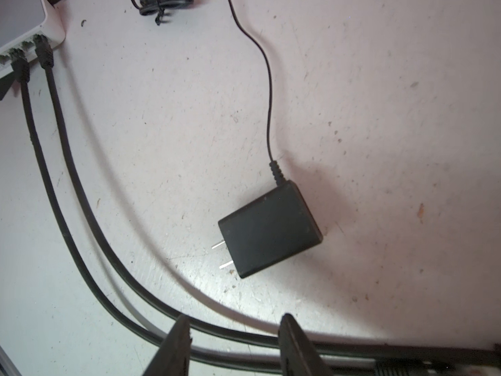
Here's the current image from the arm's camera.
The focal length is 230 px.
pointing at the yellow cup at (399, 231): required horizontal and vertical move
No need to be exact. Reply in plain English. This photo doesn't show any yellow cup.
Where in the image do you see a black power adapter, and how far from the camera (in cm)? (270, 233), 12 cm
